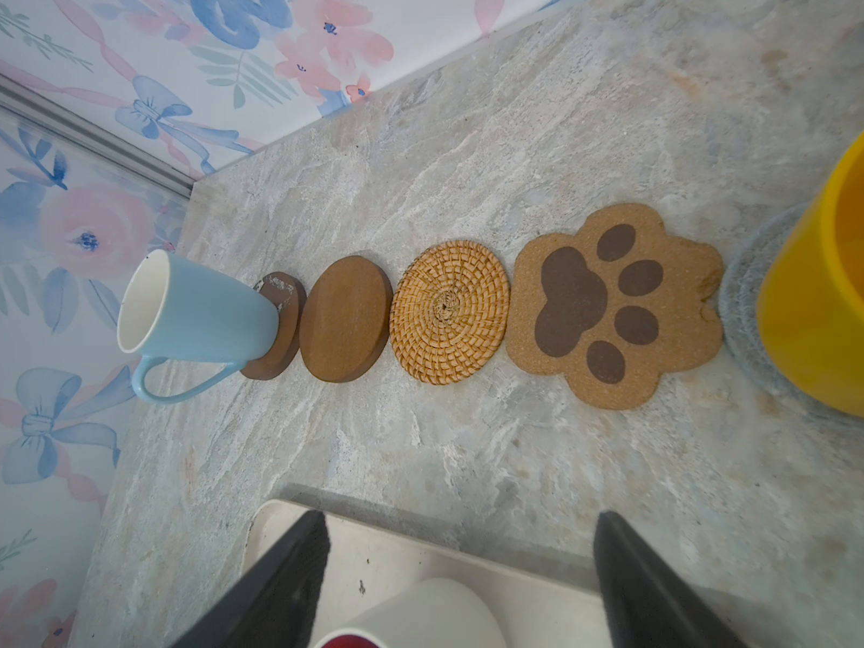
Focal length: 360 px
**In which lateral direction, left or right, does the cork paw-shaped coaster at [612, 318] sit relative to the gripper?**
right

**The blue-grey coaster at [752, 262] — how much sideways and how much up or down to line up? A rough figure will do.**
153 mm to the right, then 30 mm up

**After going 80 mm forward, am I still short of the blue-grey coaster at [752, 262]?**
yep

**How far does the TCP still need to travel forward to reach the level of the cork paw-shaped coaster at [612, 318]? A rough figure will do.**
approx. 130 mm

